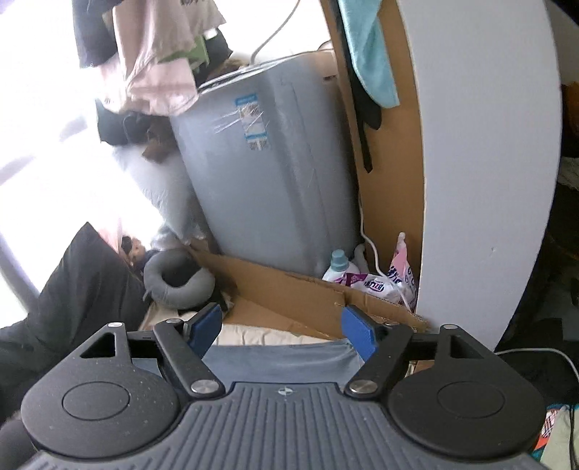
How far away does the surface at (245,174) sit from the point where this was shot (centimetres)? 73.4
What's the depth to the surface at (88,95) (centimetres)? 68.0
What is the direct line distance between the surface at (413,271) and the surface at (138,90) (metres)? 0.943
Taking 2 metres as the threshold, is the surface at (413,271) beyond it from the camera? no
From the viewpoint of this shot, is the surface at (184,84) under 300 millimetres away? no
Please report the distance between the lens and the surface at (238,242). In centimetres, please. 94.3
